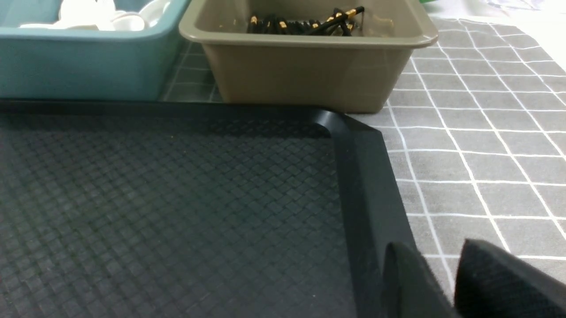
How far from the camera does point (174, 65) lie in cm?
48.9

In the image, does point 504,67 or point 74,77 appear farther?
point 504,67

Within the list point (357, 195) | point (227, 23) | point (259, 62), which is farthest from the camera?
point (227, 23)

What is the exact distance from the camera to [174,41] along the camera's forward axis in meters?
0.458

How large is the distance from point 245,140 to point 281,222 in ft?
0.357

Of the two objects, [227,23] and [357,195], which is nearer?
[357,195]

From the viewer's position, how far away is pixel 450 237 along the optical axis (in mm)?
297

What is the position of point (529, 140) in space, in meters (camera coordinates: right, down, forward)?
(0.235, -0.025, 0.399)

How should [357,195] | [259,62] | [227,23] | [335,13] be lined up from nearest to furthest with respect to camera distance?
[357,195] < [259,62] < [227,23] < [335,13]

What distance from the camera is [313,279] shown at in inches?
10.55

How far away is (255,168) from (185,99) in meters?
0.140

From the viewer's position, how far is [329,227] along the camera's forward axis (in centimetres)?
30.4

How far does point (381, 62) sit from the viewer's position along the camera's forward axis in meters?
0.365

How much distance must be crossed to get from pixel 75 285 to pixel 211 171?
0.438 feet

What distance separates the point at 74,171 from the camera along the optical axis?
0.338m

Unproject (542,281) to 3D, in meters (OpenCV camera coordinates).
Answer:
(0.051, 0.023, 0.081)

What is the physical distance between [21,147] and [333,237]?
0.285 meters

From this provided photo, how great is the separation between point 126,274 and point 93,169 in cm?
11.8

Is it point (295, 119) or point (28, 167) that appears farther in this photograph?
point (295, 119)

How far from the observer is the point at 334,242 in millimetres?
293

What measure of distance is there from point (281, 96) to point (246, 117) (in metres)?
0.041

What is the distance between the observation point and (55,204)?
30.8 cm

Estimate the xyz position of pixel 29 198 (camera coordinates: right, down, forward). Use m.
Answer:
(-0.202, 0.025, 0.311)
